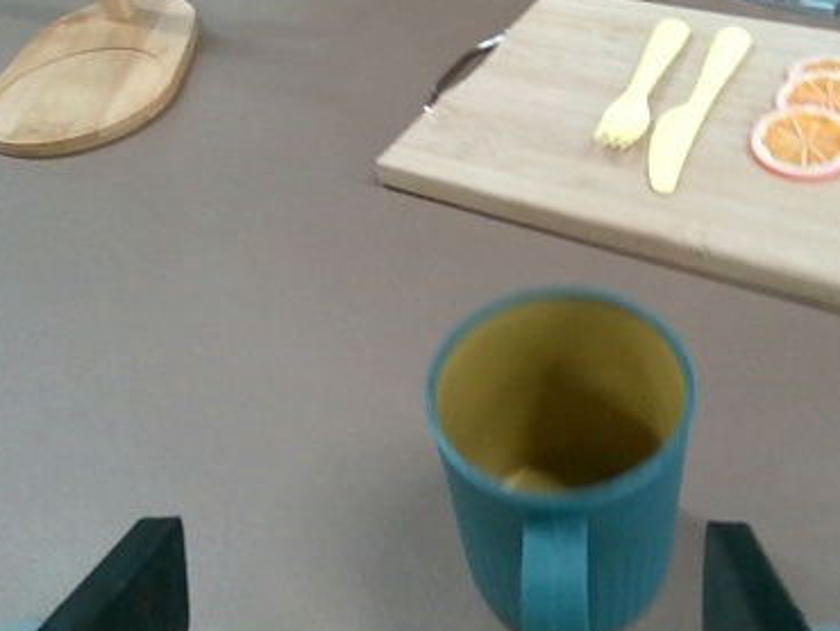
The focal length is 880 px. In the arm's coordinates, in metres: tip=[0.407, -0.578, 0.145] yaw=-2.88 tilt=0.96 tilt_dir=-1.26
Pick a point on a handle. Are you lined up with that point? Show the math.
Handle: pixel (557, 616)
Where the gripper would land if lowered vertically: below the picture
Error right in the picture ≈ 0.019 m
Error up in the picture ≈ 0.029 m
Picture right, in the arm's axes = (cos(yaw), sin(yaw)) = (cos(-2.88), sin(-2.88)) = (-0.966, -0.259)
Picture up, in the arm's axes = (-sin(yaw), cos(yaw)) = (0.259, -0.966)
Move = error right × picture right + error up × picture up = 0.019 × (-0.966, -0.259) + 0.029 × (0.259, -0.966) = (-0.011, -0.033) m
Target = tip + move = (0.407, -0.578) + (-0.011, -0.033) = (0.396, -0.611) m
Length of the move = √((-0.011)² + (-0.033)²) = 0.035 m
Lined up (within 0.02 m)? 0.035 ≥ 0.02, so no
